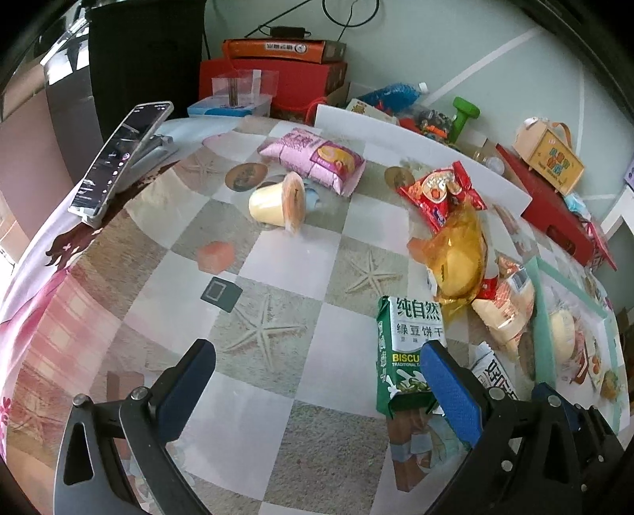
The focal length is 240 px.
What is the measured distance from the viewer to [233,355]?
131 millimetres

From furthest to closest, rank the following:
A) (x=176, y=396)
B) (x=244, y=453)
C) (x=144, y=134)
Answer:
1. (x=144, y=134)
2. (x=244, y=453)
3. (x=176, y=396)

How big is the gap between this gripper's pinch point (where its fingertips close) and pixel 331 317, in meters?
0.028

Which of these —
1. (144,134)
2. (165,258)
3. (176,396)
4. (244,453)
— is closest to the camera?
(176,396)

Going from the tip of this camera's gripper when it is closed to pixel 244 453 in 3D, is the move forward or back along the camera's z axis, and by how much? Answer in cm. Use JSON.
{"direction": "back", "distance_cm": 2.9}

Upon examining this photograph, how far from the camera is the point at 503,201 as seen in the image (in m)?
0.315

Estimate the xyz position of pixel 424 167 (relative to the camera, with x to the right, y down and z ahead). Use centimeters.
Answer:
(14.8, -14.3, 28.6)

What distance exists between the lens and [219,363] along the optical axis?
5.02 inches

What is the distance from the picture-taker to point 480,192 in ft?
0.971

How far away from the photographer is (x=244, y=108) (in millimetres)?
337

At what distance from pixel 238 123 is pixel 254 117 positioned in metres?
0.027

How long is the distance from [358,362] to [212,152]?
0.830ft

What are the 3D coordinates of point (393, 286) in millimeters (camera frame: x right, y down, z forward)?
(58, 10, 177)

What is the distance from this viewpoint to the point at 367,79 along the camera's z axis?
0.471 metres

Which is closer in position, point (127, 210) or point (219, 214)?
point (127, 210)

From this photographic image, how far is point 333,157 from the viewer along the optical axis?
0.210 metres

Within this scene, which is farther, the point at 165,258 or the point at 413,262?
the point at 413,262

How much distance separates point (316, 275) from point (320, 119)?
281 mm

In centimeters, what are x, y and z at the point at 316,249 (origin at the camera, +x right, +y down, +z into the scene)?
(0.0, -1.7, 18.5)

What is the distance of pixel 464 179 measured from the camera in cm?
21.3

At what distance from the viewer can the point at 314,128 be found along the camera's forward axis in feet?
0.950

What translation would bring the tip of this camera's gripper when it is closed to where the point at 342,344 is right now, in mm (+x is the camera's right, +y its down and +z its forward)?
(17, 9, 16)

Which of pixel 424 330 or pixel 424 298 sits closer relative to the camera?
pixel 424 330

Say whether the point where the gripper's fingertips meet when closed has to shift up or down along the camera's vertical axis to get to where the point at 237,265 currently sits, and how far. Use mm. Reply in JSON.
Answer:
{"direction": "up", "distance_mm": 40}

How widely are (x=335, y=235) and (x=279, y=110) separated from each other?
1.254 ft

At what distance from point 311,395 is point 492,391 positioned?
95mm

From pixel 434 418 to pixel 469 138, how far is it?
0.672 metres
